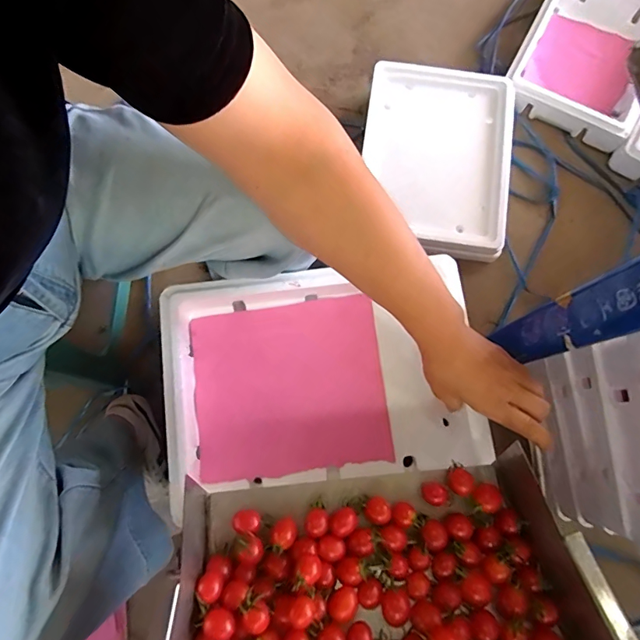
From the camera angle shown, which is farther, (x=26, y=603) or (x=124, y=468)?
(x=124, y=468)

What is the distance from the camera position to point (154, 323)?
0.832 m

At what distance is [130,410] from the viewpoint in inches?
28.20

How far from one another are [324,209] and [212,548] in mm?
328

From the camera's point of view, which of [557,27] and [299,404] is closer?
[299,404]

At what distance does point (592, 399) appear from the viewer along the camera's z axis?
59.5 cm

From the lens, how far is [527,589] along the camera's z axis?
38.0 centimetres

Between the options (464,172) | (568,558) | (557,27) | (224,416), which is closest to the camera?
(568,558)

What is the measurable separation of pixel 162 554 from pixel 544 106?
1.029 meters

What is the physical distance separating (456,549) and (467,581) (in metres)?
0.026

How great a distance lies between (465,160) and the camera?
0.827 m

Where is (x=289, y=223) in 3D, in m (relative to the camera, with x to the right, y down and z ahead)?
(-0.024, -0.075, 0.342)

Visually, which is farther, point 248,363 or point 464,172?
point 464,172

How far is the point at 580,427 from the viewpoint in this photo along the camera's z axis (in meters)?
0.628

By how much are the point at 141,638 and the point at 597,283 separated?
817 millimetres

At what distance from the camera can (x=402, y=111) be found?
835 millimetres

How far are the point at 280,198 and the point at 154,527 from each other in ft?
1.732

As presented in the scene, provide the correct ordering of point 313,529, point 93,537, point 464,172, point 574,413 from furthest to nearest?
point 464,172
point 574,413
point 93,537
point 313,529

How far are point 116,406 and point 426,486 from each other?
517mm

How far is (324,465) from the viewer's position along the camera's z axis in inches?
20.28

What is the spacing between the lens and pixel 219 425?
531 mm

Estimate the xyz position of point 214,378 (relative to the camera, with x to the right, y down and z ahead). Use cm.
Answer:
(-13.1, 7.2, 54.8)

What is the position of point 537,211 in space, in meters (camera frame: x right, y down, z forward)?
(0.429, -0.214, 0.869)
